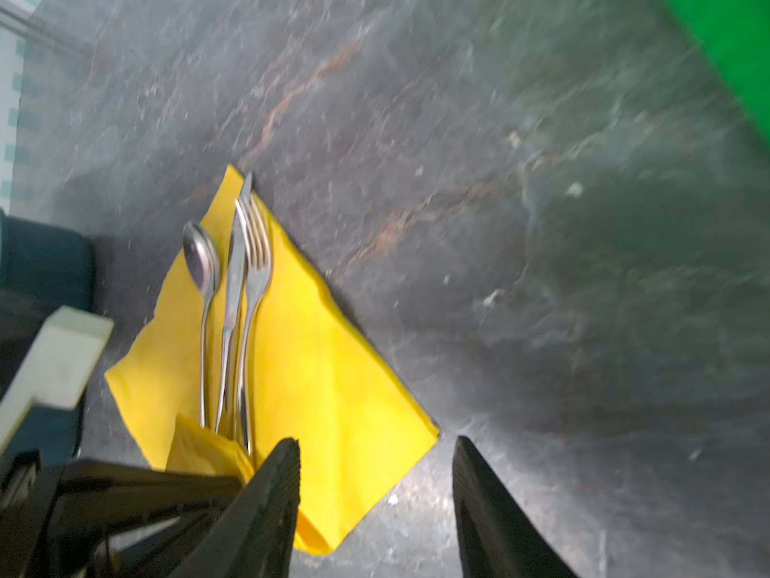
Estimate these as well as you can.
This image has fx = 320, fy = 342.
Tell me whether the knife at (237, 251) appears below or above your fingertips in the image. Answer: above
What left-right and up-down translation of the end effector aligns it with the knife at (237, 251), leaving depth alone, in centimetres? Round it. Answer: 9 to the left and 1 up
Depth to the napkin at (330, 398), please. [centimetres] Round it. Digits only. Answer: 16
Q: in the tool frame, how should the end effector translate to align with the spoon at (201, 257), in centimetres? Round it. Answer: 11 to the left and 0 up
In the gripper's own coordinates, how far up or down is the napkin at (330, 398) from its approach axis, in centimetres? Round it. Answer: 4 down
